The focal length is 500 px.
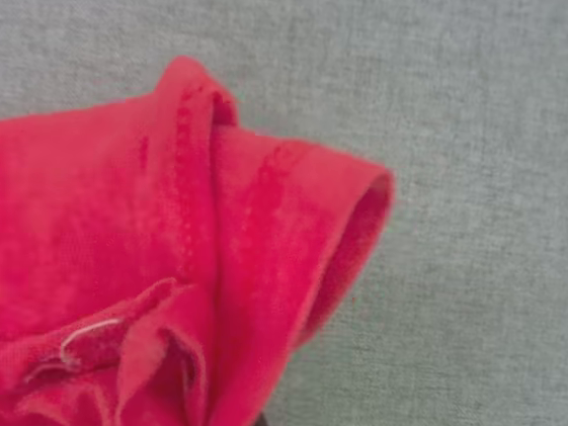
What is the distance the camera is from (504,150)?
0.162 metres

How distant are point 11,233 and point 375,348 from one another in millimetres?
104

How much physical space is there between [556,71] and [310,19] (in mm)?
76

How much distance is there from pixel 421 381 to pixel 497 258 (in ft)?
0.137

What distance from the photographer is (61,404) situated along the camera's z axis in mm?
113

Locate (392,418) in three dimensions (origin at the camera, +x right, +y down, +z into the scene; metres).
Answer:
(0.031, 0.059, 0.144)

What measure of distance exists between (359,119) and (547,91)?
0.058 m

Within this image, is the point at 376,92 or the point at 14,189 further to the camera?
the point at 376,92

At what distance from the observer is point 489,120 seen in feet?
0.533

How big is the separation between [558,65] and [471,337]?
0.283ft

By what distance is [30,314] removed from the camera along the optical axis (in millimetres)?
117

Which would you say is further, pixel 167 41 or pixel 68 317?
pixel 167 41

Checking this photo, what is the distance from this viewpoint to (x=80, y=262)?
0.380ft

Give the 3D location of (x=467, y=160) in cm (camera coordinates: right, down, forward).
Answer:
(5.2, -1.4, 15.9)

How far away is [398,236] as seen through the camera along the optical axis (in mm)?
151

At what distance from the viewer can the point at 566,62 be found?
0.564 feet

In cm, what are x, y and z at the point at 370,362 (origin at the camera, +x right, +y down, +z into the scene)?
(2.4, 4.3, 14.5)

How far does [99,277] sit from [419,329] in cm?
9.1

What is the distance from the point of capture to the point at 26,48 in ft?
0.449

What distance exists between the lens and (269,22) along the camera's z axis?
0.502 ft
